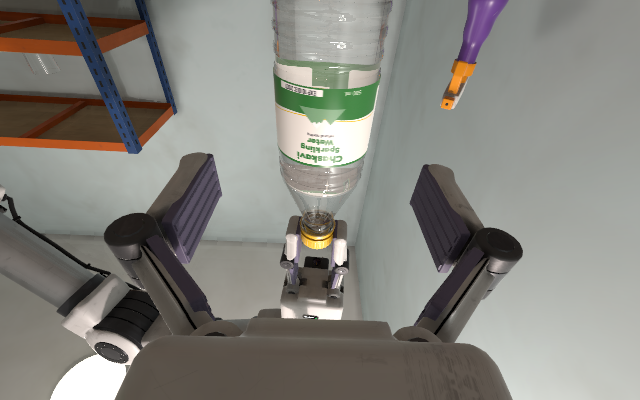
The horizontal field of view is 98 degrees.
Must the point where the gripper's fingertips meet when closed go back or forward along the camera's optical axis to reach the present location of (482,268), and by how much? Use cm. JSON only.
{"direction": "back", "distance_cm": 5.0}

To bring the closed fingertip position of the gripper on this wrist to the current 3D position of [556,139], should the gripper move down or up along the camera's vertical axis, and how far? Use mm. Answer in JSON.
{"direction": "up", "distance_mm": 74}

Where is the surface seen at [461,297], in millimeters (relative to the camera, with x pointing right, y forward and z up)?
(40, 78, -27)

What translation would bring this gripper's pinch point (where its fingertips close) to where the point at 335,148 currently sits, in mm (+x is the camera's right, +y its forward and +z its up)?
(10, 32, 21)

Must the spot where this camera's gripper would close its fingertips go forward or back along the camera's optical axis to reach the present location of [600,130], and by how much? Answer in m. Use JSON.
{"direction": "forward", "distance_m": 0.194}

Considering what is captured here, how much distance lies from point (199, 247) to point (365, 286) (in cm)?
121.5

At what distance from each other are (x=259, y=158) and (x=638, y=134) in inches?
58.12

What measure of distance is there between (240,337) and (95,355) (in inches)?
76.70

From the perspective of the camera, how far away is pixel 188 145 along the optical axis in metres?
1.54

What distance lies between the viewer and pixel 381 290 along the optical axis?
4.188 feet

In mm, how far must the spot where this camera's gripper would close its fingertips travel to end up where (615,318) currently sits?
393

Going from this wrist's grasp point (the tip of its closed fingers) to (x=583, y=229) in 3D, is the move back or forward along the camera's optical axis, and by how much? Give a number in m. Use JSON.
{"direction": "forward", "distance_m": 0.209}

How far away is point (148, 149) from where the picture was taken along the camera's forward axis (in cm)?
155.6

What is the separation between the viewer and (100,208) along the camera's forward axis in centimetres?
186.0

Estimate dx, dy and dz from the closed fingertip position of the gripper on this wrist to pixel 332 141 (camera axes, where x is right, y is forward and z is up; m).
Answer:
(0.008, 0.028, 0.024)

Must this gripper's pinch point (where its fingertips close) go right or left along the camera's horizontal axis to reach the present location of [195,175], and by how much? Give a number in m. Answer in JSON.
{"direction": "left", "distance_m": 0.050}

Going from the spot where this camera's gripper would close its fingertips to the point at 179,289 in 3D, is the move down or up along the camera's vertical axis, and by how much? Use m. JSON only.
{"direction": "down", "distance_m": 0.035}

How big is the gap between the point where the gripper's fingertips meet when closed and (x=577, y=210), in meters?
0.40

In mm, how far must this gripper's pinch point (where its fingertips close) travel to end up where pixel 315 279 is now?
216

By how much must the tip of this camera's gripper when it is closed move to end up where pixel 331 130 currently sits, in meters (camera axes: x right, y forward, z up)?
(0.008, 0.023, 0.029)
